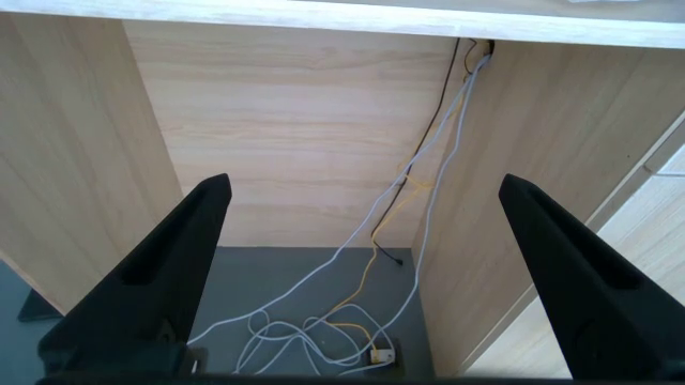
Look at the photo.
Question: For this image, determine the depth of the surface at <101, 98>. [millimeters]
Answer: 654 mm

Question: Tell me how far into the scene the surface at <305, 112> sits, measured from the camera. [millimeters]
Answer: 868 mm

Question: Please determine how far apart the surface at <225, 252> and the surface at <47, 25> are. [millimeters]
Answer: 828 mm

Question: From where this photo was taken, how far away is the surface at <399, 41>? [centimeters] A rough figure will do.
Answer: 75 cm

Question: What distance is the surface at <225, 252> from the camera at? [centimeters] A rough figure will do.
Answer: 123 cm

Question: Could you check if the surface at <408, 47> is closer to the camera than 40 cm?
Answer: no

